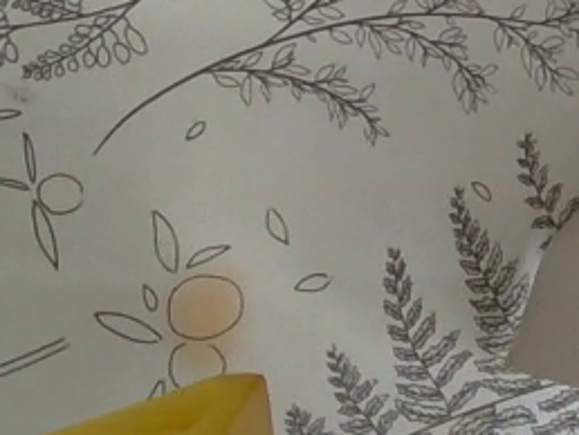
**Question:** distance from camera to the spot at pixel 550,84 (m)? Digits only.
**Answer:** 0.18

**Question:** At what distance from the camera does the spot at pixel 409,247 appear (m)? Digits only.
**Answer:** 0.17

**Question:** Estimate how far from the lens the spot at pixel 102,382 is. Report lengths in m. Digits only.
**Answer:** 0.15

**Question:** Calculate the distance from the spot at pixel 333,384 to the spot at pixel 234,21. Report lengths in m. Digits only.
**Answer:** 0.07

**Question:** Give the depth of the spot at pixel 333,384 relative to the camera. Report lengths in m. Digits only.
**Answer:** 0.16

